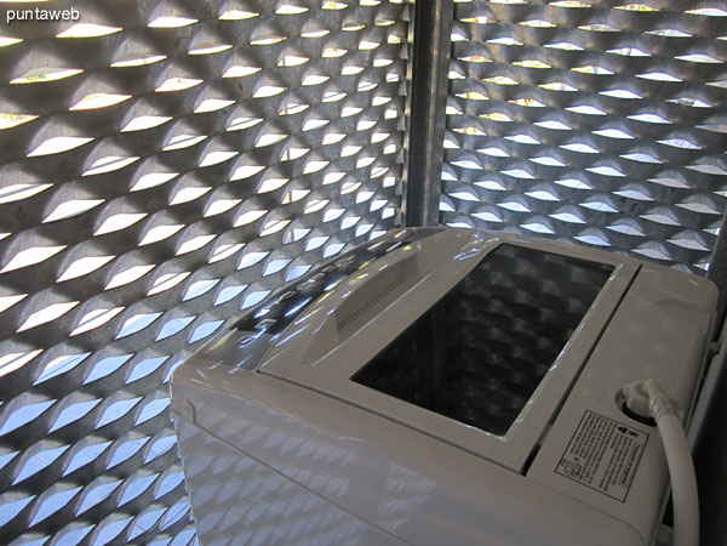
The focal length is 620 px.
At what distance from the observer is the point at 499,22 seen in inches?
80.2

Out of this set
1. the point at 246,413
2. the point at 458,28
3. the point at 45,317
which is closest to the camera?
the point at 246,413

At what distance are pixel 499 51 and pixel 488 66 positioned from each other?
6cm

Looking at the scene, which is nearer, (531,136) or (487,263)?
(487,263)

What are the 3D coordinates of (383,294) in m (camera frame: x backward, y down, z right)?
(-1.38, 0.05, 0.04)

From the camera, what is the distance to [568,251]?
5.11 ft

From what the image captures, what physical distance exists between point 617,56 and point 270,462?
61.9 inches

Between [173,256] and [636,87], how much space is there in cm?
144

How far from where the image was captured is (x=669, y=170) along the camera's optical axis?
195cm

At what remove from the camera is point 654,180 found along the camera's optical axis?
1.99 m

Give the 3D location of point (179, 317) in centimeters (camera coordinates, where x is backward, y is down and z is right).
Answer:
(-164, 12, -48)

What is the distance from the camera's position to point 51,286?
131 centimetres

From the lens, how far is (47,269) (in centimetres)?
129

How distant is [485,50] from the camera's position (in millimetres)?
2098

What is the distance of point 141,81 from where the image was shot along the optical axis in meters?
1.35

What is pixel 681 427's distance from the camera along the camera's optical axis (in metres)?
0.91

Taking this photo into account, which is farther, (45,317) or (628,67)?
(628,67)

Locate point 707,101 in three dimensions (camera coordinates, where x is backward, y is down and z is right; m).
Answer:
(-1.81, -0.50, 1.00)

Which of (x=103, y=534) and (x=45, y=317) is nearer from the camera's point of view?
(x=45, y=317)

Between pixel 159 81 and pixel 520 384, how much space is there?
1002 millimetres

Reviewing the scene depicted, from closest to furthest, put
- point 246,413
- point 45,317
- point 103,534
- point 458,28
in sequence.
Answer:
point 246,413, point 45,317, point 103,534, point 458,28

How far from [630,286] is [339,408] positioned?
2.42ft

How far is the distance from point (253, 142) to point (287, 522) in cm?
100
